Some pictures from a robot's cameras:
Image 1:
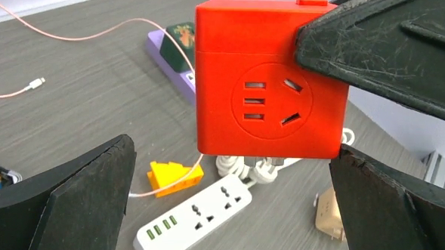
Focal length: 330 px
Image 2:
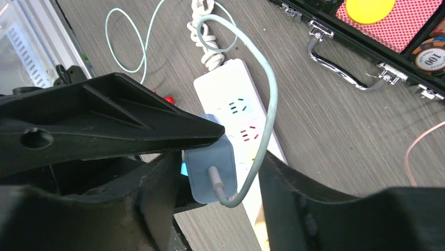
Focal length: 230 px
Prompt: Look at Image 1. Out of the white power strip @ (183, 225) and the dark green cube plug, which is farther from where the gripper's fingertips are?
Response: the dark green cube plug

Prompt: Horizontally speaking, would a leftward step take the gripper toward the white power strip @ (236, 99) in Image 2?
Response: nope

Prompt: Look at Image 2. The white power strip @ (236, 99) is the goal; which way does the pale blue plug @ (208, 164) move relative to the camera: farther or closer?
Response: farther

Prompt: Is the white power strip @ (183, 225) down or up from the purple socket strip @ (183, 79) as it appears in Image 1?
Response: down

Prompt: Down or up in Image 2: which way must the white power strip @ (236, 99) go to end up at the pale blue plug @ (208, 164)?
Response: down

